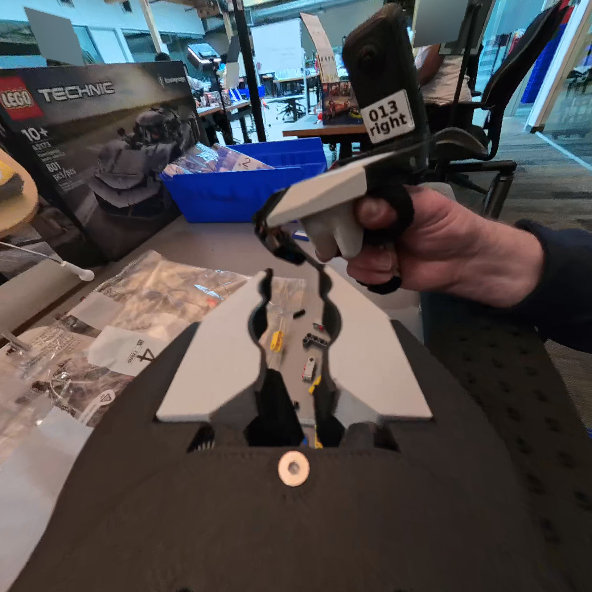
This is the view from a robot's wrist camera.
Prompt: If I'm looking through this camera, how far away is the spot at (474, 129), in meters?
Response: About 1.639 meters.

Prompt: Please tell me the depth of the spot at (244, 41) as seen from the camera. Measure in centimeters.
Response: About 115.6 centimeters.

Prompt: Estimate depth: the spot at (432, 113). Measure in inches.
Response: About 59.7 inches.

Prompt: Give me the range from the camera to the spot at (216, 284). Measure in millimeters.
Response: About 306 millimeters.

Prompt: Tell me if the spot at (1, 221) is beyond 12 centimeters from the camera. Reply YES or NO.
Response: YES.

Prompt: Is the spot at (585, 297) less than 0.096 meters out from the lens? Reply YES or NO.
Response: NO.

